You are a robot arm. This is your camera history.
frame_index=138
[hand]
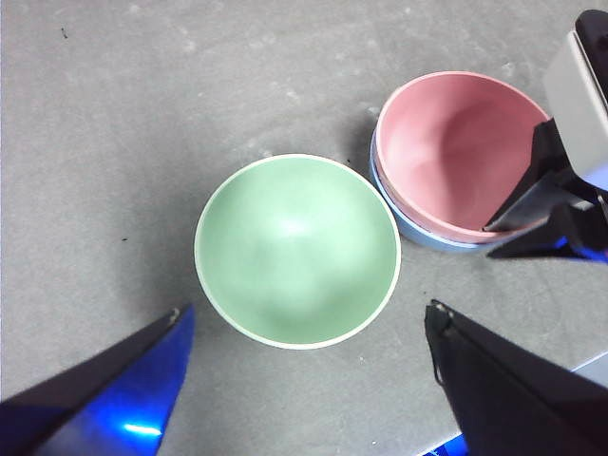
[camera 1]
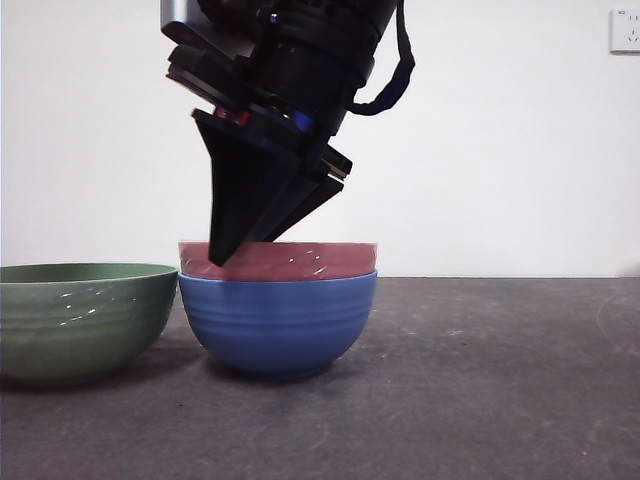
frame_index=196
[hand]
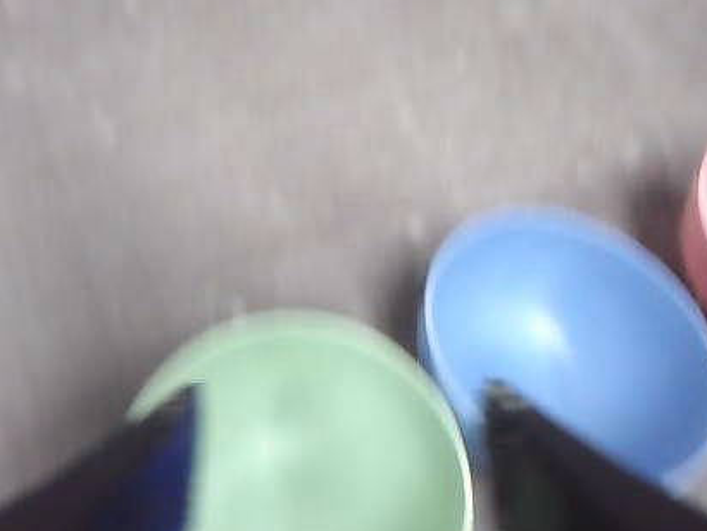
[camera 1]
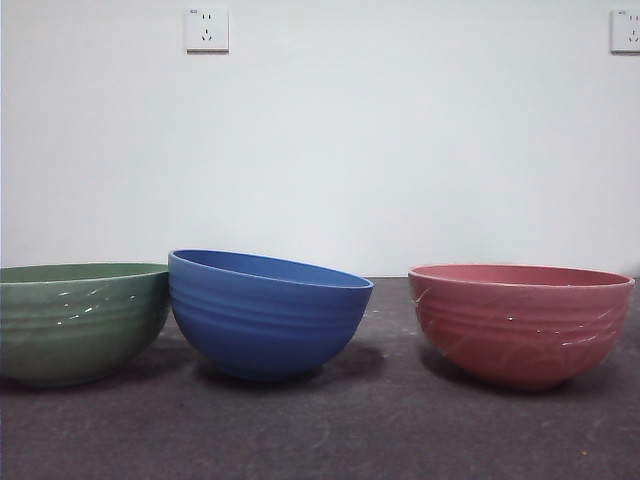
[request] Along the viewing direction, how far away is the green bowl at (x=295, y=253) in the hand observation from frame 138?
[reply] 15.5 in.
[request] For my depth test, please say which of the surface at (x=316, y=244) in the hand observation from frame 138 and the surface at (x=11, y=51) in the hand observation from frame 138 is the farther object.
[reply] The surface at (x=11, y=51) in the hand observation from frame 138.
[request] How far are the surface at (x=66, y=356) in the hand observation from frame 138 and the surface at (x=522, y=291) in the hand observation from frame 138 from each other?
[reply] 15.7 in.
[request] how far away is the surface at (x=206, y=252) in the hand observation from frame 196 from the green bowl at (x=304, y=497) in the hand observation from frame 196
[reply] 6.5 in.
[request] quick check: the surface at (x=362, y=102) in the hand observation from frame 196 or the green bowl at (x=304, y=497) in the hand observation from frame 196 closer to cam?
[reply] The green bowl at (x=304, y=497) in the hand observation from frame 196.
